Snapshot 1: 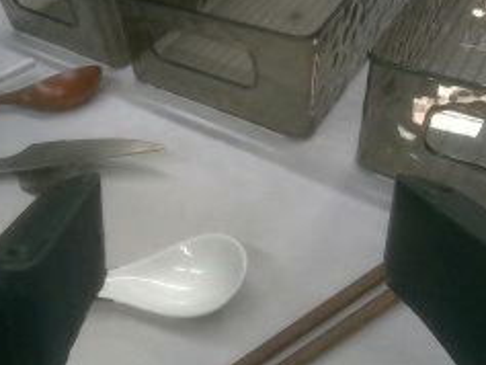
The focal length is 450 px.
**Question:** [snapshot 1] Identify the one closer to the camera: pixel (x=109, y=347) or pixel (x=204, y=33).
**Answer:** Pixel (x=109, y=347) is nearer.

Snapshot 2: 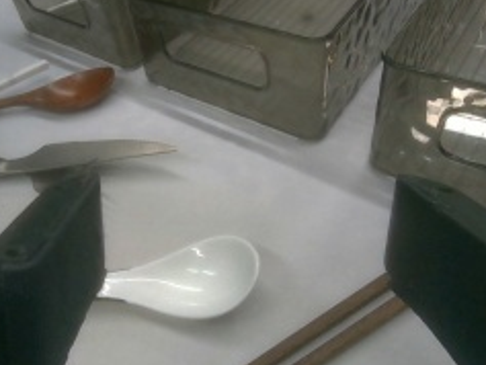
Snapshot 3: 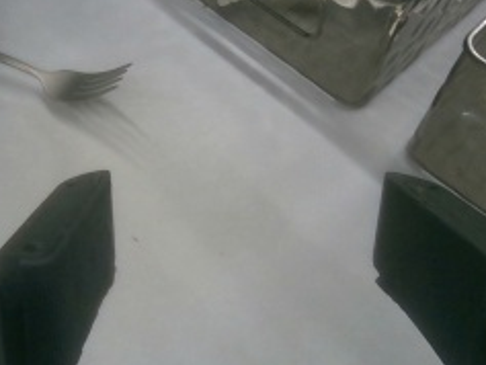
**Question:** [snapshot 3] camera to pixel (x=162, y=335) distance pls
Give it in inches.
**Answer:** I'd estimate 7.8 inches.

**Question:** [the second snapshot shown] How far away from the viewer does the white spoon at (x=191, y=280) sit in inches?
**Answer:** Close to 9.2 inches.

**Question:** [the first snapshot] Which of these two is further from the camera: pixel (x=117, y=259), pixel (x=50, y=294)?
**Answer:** Pixel (x=117, y=259) is farther.

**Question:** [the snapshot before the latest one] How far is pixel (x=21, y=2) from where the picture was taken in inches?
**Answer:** I'd estimate 15.0 inches.

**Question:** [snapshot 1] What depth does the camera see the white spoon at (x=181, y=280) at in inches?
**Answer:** I'd estimate 9.1 inches.

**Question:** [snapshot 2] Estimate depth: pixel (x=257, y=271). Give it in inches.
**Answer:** 8.7 inches, roughly.

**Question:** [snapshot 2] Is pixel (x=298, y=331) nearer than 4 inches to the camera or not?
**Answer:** no

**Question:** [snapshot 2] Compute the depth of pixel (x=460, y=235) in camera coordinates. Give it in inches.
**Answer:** Around 3.2 inches.

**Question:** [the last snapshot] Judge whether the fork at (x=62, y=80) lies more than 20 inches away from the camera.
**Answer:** no

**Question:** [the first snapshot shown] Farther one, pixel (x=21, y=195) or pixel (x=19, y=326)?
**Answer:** The farther one is pixel (x=21, y=195).

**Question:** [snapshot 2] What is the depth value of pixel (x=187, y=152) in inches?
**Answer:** Somewhere near 11.6 inches.

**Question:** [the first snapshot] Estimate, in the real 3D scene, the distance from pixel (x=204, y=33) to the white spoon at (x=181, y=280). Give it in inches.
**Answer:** I get 5.6 inches.

